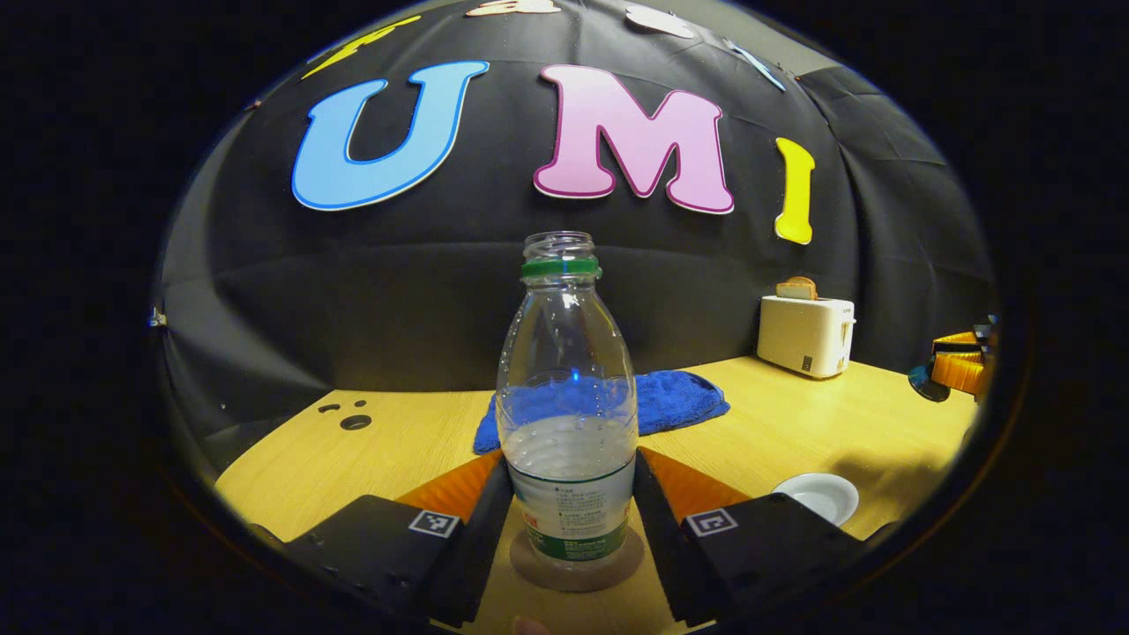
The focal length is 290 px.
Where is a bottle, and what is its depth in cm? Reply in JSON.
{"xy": [569, 414], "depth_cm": 8.7}
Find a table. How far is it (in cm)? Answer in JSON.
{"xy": [397, 441], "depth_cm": 27.6}
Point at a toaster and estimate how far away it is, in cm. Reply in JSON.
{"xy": [805, 333], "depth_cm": 39.6}
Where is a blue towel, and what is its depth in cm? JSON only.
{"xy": [679, 401], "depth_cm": 34.3}
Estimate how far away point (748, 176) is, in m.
0.388
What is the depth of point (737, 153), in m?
0.369
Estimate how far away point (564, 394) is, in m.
0.087
